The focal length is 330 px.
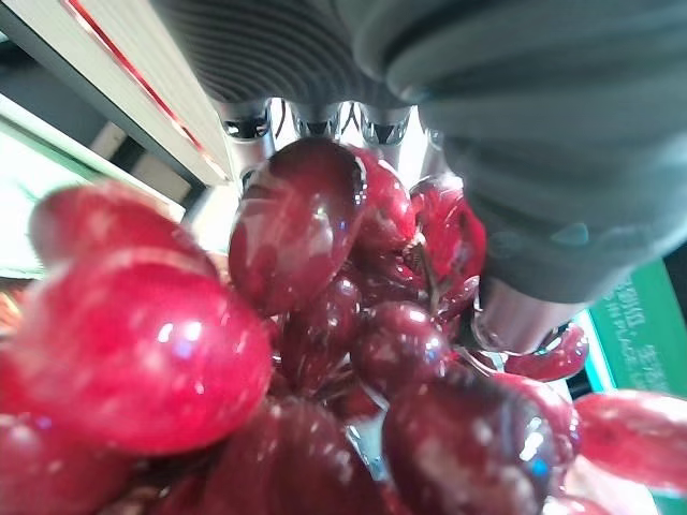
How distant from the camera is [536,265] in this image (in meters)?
0.07

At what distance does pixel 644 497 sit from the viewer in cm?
11.2

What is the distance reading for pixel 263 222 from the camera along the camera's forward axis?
3.13 inches

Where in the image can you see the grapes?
[291, 225]

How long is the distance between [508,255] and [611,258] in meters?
0.02

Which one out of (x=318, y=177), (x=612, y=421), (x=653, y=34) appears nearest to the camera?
(x=653, y=34)

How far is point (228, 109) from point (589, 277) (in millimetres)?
100

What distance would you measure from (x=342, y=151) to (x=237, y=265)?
3.9 cm

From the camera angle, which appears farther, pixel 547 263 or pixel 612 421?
pixel 612 421

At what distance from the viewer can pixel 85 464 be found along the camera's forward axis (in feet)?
0.20

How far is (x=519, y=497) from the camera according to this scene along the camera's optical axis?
6.9cm

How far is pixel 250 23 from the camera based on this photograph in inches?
2.36

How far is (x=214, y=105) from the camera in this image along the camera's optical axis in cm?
9.6

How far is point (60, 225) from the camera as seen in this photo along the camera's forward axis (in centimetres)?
6.7

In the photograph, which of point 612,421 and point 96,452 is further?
point 612,421

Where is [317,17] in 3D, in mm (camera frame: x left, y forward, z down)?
(5, 55, -43)

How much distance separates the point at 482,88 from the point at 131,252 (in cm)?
6.9

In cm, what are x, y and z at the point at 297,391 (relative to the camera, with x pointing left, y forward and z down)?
(1.4, 9.3, 3.1)
